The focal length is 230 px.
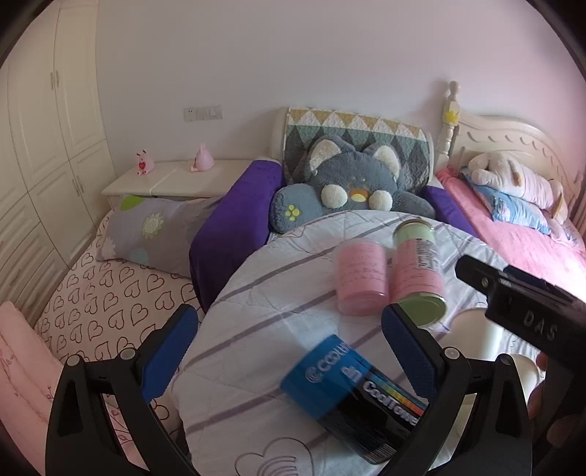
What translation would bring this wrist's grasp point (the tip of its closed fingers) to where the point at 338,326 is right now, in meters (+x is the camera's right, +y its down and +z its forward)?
(0.054, 0.057, 0.097)

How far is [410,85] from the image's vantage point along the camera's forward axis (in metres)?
0.78

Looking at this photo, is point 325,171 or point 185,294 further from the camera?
point 325,171

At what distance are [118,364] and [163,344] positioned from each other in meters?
0.02

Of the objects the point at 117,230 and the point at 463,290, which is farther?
the point at 117,230

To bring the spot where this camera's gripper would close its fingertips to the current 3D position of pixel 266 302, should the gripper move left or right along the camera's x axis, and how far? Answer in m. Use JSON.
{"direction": "left", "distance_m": 0.025}

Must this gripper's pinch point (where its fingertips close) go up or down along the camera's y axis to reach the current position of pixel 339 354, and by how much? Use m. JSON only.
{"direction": "down", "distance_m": 0.048}

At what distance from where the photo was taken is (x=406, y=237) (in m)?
0.27

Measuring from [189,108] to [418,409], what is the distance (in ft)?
4.77

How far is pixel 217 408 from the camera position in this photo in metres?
0.16

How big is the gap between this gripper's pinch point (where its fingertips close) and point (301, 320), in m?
0.12

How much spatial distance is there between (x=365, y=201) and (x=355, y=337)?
2.220 ft

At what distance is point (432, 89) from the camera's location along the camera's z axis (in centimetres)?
75.6

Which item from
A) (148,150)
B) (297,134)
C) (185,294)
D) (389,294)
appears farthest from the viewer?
(148,150)

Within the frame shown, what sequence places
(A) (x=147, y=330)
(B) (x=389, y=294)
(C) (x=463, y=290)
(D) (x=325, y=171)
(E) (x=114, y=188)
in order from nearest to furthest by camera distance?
(B) (x=389, y=294)
(C) (x=463, y=290)
(A) (x=147, y=330)
(D) (x=325, y=171)
(E) (x=114, y=188)

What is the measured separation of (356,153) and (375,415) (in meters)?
0.85

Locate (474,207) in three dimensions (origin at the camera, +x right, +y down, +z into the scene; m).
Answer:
(0.822, -0.147, 0.734)

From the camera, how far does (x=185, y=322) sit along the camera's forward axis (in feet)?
0.31

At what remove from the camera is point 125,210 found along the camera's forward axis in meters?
0.89

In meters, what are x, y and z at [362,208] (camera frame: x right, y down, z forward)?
(0.280, -0.124, 0.810)

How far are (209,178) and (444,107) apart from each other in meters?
1.26

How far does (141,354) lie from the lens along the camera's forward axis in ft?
0.21

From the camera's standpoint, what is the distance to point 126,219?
0.86m

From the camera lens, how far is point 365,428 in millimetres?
104

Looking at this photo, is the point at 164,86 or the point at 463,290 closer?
the point at 463,290

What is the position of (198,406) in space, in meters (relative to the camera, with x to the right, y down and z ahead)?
(-0.083, 0.153, 0.156)

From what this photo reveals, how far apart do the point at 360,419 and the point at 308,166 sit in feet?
2.80
